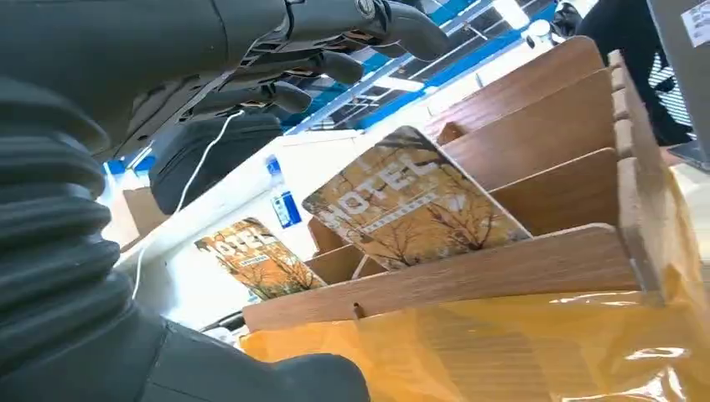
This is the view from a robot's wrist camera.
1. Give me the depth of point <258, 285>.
About 17.5 cm.
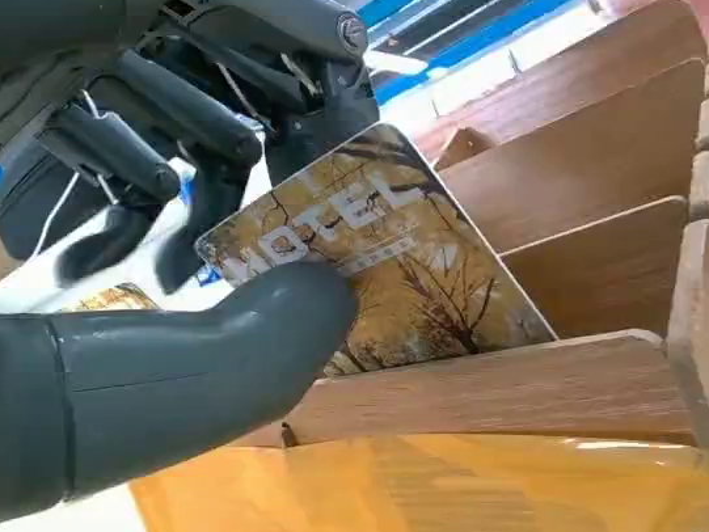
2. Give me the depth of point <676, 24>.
About 18.7 cm.
